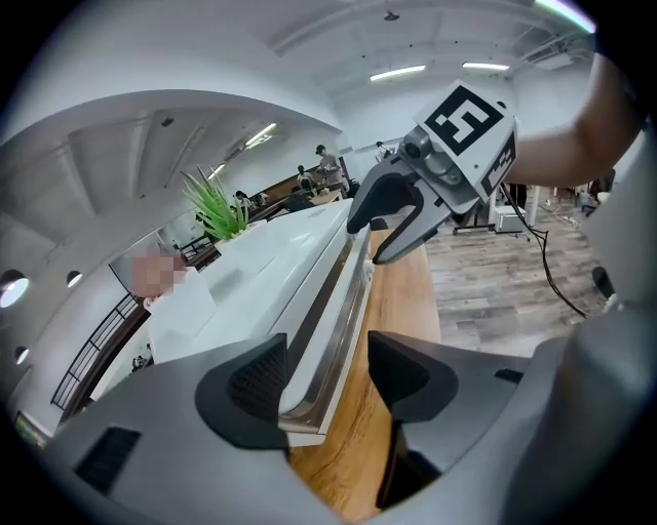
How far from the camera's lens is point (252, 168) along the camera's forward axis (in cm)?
471.9

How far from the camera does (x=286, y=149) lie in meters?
4.363

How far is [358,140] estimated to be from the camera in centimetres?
407.0

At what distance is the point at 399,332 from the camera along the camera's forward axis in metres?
0.314

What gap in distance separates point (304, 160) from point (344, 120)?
1.804 m

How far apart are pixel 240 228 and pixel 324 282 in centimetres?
11.4

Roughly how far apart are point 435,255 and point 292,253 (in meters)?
1.813

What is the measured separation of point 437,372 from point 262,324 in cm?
11.3

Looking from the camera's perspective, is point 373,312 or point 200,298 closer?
point 200,298

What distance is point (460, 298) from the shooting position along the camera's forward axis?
3.330 ft

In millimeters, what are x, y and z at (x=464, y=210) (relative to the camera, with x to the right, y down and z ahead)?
(122, -44, 107)

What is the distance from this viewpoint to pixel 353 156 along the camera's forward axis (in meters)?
4.401

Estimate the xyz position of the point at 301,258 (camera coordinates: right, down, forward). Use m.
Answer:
(-0.029, -0.002, 0.167)

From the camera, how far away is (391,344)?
2.79 inches

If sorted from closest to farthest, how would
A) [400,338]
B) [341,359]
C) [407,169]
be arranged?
[400,338]
[407,169]
[341,359]

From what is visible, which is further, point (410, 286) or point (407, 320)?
point (410, 286)

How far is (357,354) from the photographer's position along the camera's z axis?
1.003ft
